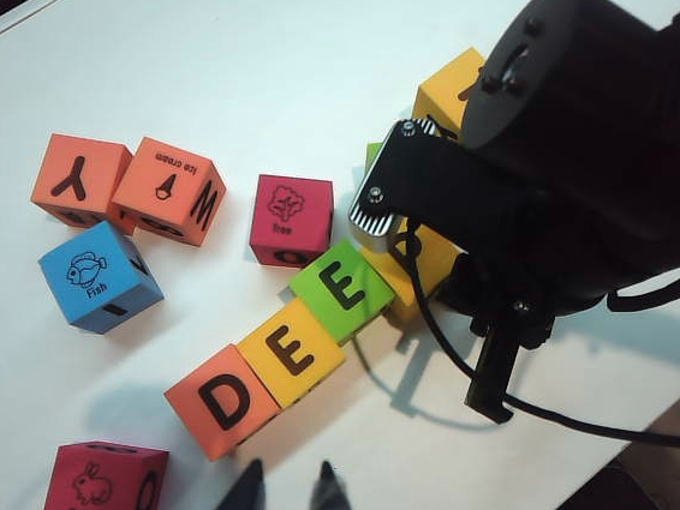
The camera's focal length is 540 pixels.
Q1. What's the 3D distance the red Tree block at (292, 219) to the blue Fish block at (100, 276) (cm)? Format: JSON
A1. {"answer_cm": 12.8}

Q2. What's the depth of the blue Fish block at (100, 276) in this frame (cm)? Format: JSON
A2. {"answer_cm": 35.0}

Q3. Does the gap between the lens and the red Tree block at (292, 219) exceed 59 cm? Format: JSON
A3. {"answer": false}

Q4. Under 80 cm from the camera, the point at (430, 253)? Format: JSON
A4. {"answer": true}

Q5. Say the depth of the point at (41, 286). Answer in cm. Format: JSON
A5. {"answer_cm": 40.1}

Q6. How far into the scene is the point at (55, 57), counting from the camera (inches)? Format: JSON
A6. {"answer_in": 17.8}

